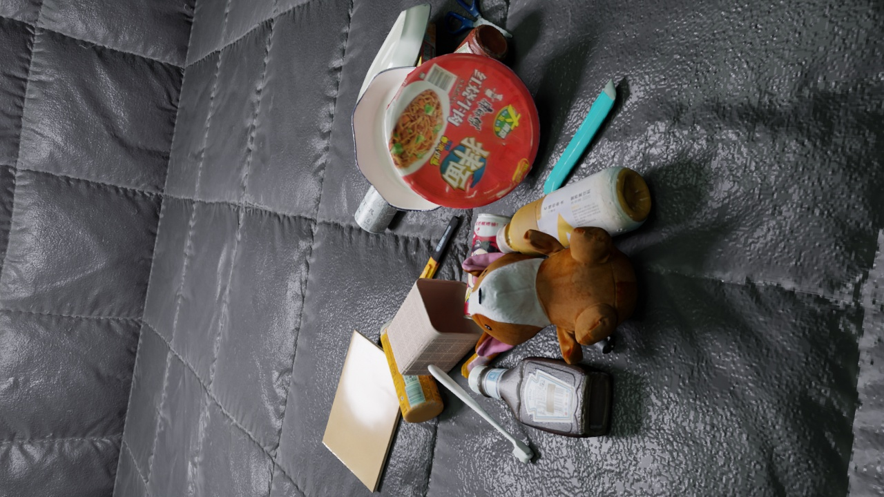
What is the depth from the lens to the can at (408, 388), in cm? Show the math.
Edges: (388, 322), (418, 423)
Physical size across the view ≈ 15.0 cm
Size in the image = √((418 − 388)² + (423 − 322)²) = 105 px
Focal length ≈ 630 px
Depth = focal length × physical size ÷ size in the image = 630 × 15.0 ÷ 105 = 90.0 cm
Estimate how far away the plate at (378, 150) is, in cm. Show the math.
Edges: (381, 71), (405, 210)
Physical size across the view ≈ 20.3 cm
Size in the image = √((405 − 381)² + (210 − 71)²) = 141 px
Depth = focal length × physical size ÷ size in the image = 630 × 20.3 ÷ 141 = 90.7 cm
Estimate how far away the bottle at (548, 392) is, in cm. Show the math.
Edges: (469, 375), (611, 409)
Physical size across the view ≈ 16.5 cm
Size in the image = √((611 − 469)² + (409 − 375)²) = 146 px
Depth = focal length × physical size ÷ size in the image = 630 × 16.5 ÷ 146 = 71.2 cm
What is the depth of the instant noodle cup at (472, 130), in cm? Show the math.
Edges: (462, 53), (462, 209)
Physical size across the view ≈ 19.9 cm
Size in the image = 209 − 53 = 156 px
Depth = focal length × physical size ÷ size in the image = 630 × 19.9 ÷ 156 = 80.4 cm
